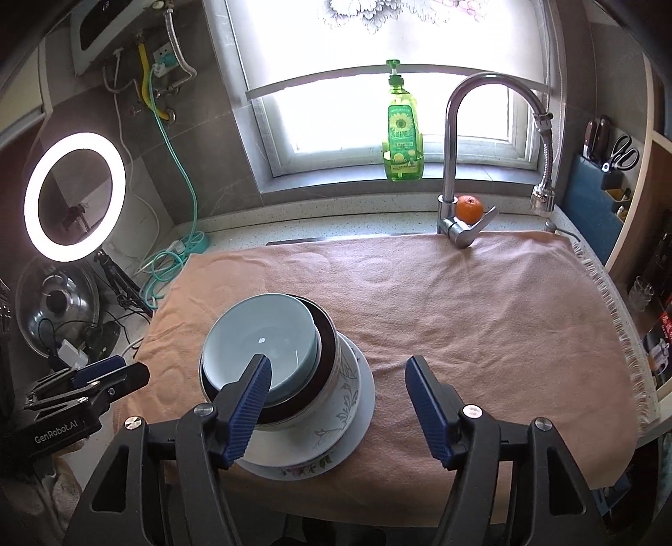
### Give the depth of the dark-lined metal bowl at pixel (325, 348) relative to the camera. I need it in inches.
8.7 in

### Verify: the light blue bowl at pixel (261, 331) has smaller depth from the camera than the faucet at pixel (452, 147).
yep

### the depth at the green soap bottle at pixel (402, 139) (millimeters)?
464 mm

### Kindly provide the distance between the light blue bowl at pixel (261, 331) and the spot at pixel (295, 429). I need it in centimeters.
10.9 cm

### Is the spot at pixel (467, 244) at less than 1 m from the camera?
yep

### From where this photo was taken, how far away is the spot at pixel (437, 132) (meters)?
0.591 m

